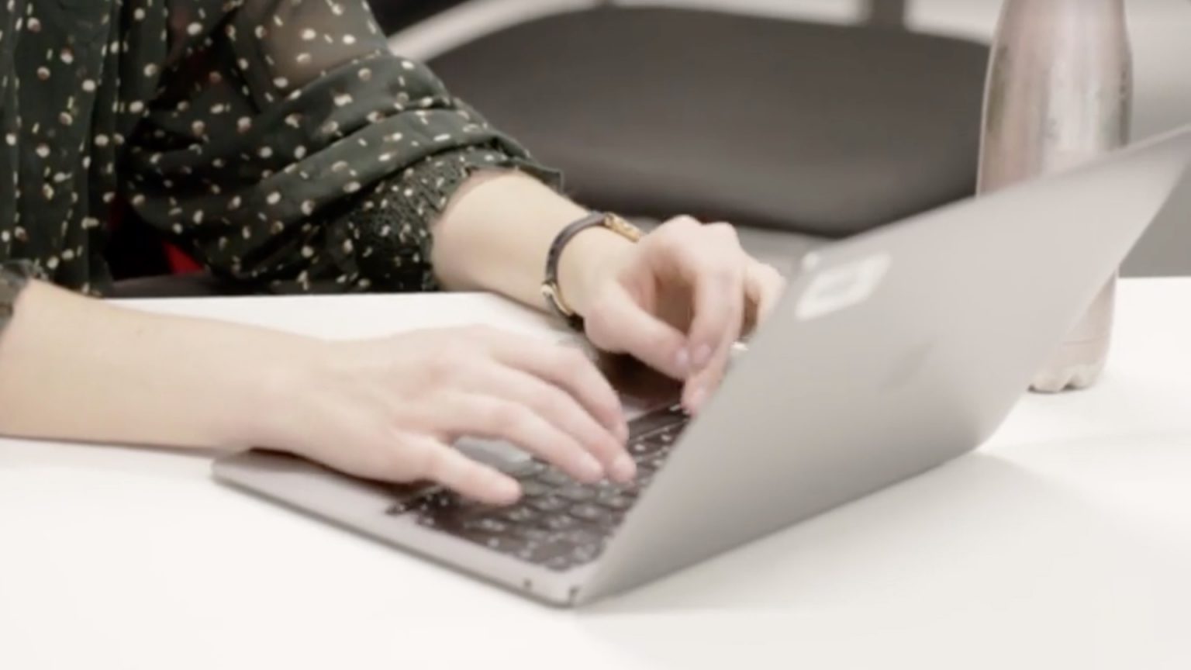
Comparing the black bracelet at (553, 268) and the laptop keyboard, the more distant object is the black bracelet.
